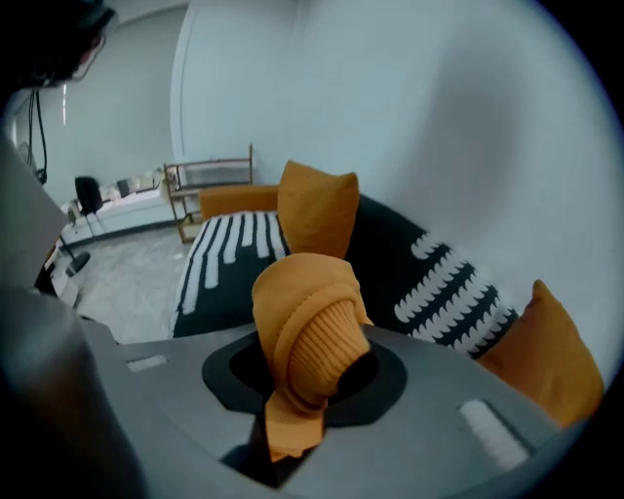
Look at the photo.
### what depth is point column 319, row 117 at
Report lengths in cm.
61.4 cm

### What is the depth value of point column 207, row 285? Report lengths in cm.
39.6 cm

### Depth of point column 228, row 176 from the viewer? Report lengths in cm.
141.8 cm

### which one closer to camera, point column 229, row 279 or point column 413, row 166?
point column 413, row 166

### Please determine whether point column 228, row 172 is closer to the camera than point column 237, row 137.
no

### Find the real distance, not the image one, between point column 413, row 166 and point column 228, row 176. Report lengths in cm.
173.5 cm

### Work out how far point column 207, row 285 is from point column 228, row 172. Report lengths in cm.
149.1 cm

